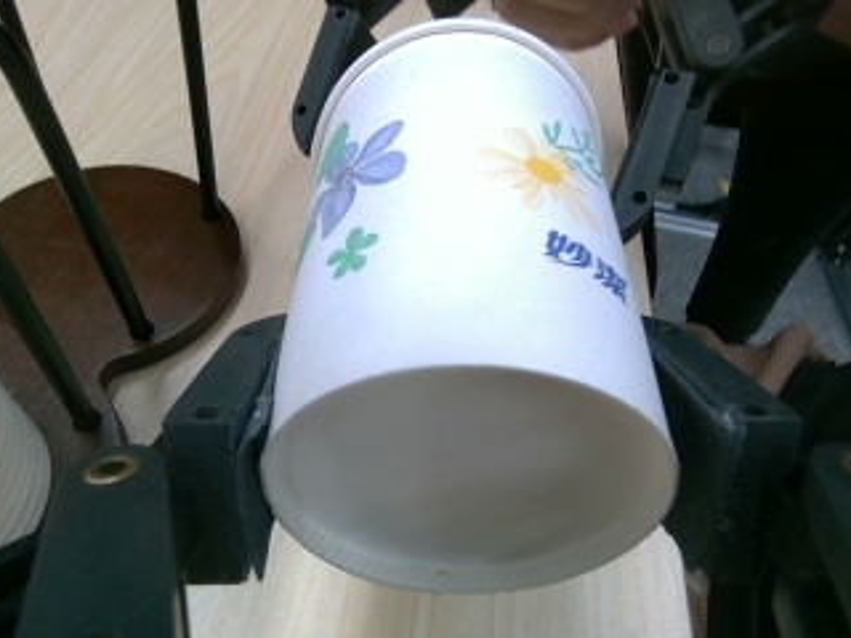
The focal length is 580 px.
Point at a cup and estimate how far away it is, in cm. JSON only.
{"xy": [472, 461], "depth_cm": 6.7}
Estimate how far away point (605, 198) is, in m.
0.082
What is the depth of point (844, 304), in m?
1.227
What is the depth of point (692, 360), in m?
0.077
